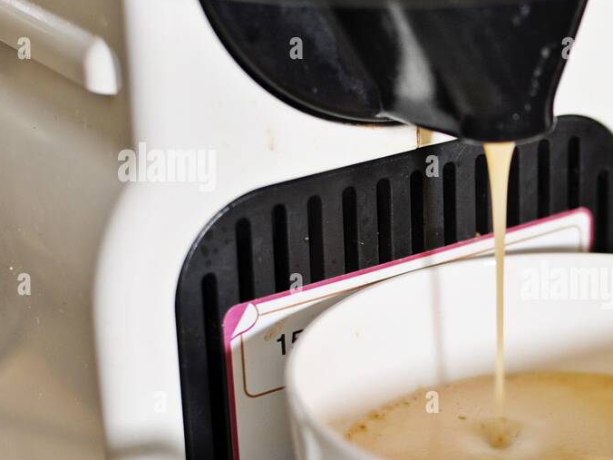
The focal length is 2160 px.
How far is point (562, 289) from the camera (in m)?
0.422
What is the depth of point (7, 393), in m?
0.422
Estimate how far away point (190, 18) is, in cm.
37.0
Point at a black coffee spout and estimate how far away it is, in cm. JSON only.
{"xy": [466, 63], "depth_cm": 35.6}
